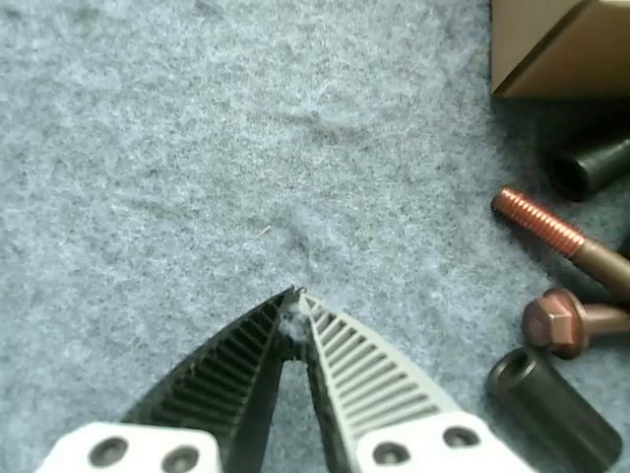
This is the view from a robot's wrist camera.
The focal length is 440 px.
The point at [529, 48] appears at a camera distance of 11.8cm.
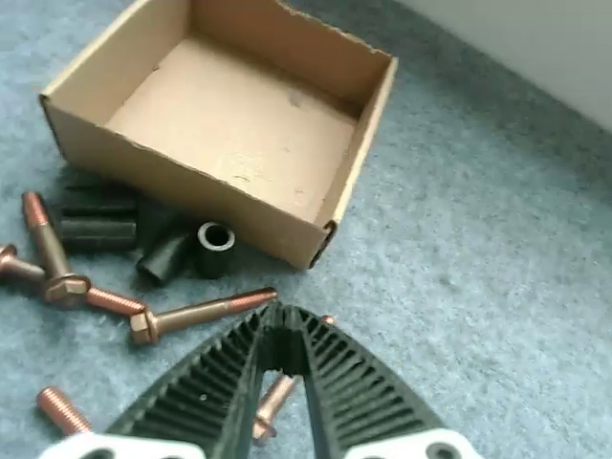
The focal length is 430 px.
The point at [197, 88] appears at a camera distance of 29.1cm.
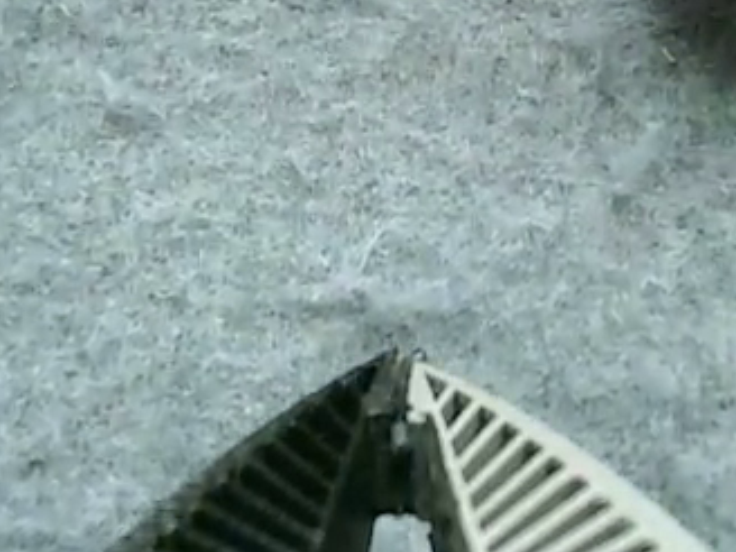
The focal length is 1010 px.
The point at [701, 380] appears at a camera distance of 15.0cm.
